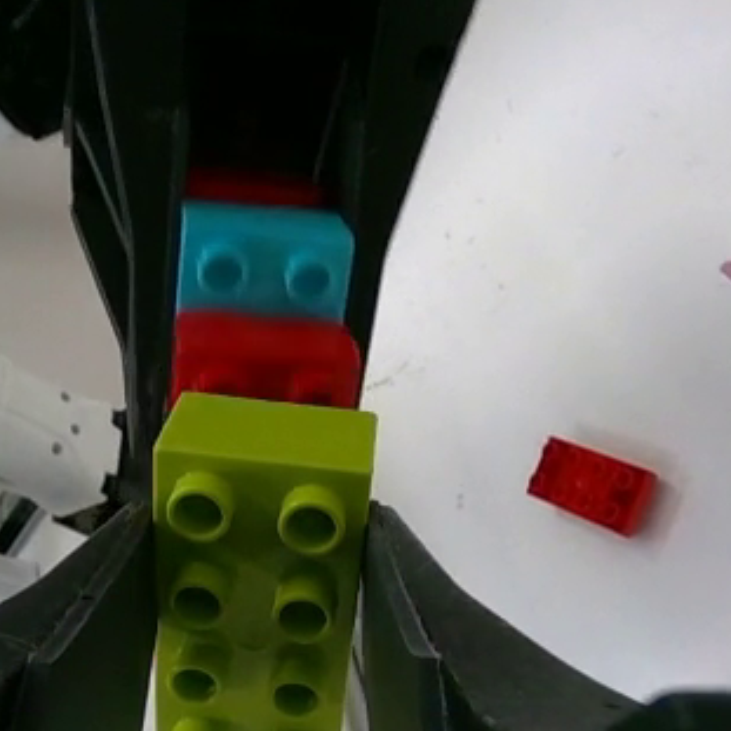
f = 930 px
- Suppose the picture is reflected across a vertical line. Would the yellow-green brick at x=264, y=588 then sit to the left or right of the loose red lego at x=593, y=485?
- right
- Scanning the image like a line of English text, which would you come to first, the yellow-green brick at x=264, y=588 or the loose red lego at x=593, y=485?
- the yellow-green brick
